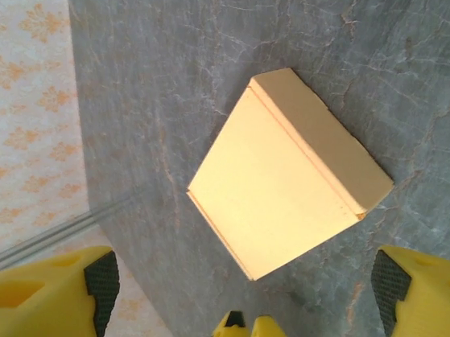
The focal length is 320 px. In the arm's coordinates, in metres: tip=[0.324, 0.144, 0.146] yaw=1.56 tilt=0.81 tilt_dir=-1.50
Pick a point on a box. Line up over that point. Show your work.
Box: pixel (283, 180)
Going straight down, the gripper lands at: (415, 124)
Gap right in the image ~ -0.054 m
Gap up in the image ~ -0.043 m
Image right, in the arm's axes = (cos(yaw), sin(yaw)) = (cos(1.56), sin(1.56)) = (0.011, 1.000)
Image up, in the arm's axes = (-sin(yaw), cos(yaw)) = (-1.000, 0.011)
Move = gap right * image right + gap up * image up = -0.054 * (0.011, 1.000) + (-0.043) * (-1.000, 0.011) = (0.042, -0.054) m
Target = tip + move = (0.324, 0.144) + (0.042, -0.054) = (0.366, 0.090) m
Length of the move = sqrt(0.042**2 + (-0.054)**2) = 0.068 m
Lined up before the move (within 0.02 m)? 0.068 >= 0.02, so no
